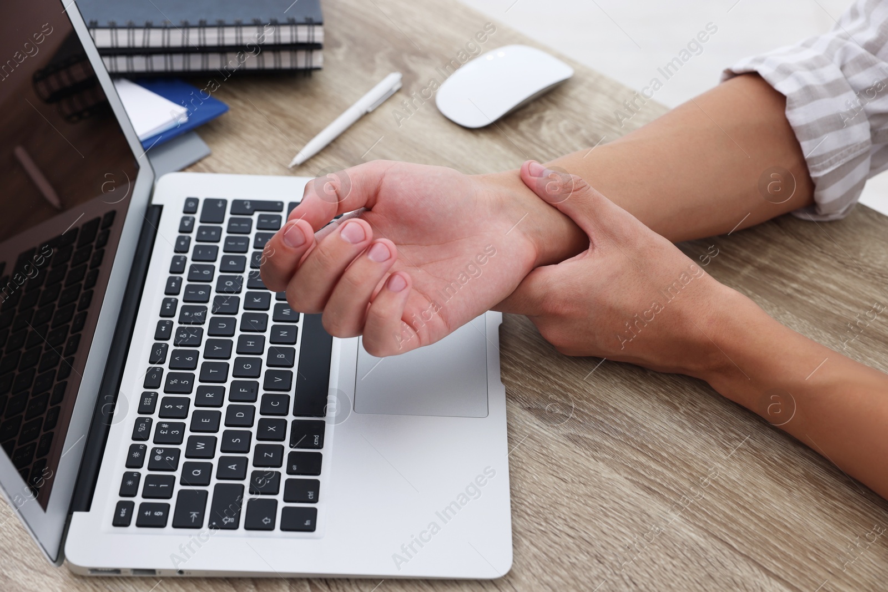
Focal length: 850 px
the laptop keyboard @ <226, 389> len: 22 centimetres.
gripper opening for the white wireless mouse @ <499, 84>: 6 centimetres.
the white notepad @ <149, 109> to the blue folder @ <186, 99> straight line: 3 centimetres.
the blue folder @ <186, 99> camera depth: 73 centimetres.
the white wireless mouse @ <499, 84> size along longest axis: 12 centimetres.
